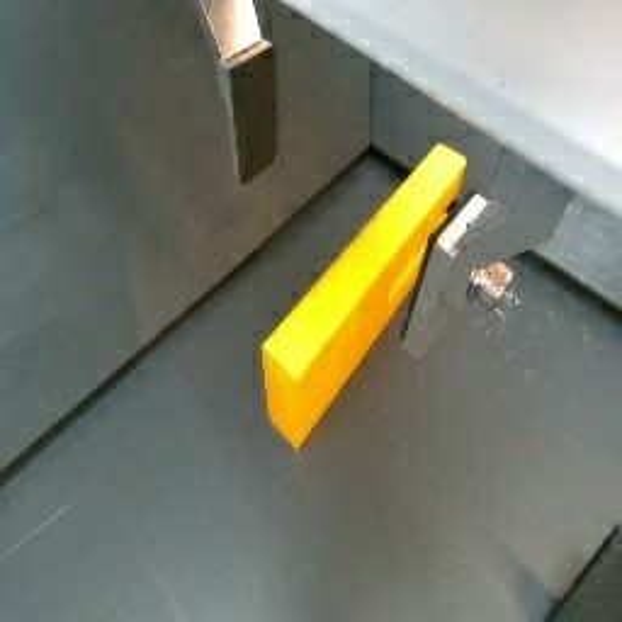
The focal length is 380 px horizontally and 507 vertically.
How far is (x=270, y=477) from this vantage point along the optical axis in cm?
18.6

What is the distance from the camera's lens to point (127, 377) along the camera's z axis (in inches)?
8.33

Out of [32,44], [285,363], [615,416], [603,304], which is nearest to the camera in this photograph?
[285,363]

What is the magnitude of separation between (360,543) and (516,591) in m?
0.07

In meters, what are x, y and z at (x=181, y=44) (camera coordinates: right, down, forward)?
(-0.071, -0.117, 0.220)

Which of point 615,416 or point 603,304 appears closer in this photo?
point 615,416

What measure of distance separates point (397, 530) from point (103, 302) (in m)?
0.17

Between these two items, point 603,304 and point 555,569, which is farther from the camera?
point 603,304

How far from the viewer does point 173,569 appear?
166 millimetres

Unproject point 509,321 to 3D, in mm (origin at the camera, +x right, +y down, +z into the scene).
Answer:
(126, 4, 232)

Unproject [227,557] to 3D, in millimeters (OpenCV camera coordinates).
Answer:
(-34, 82, 169)

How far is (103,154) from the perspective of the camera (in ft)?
0.65

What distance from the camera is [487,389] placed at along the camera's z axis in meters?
0.21

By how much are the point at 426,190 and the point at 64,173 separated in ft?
0.62

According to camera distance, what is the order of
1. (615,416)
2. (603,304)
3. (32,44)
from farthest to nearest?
(603,304)
(615,416)
(32,44)

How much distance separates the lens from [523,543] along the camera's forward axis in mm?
172

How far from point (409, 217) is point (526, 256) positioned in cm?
11.4

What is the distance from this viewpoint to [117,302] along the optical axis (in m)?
0.20

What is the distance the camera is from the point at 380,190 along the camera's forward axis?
0.952 feet

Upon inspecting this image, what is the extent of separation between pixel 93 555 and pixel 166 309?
0.10 metres

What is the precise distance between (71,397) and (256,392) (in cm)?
9.4

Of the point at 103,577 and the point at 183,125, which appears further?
the point at 183,125

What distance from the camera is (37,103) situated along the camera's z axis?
7.21 inches
